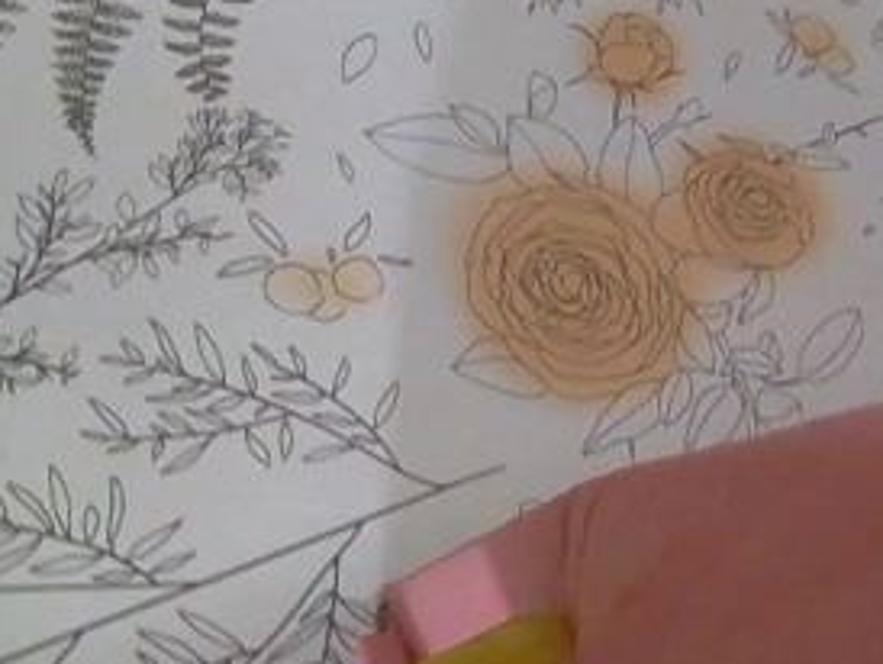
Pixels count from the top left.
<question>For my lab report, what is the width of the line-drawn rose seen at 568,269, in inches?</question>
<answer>1.5 in</answer>
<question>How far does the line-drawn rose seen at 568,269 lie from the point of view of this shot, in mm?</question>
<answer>219 mm</answer>
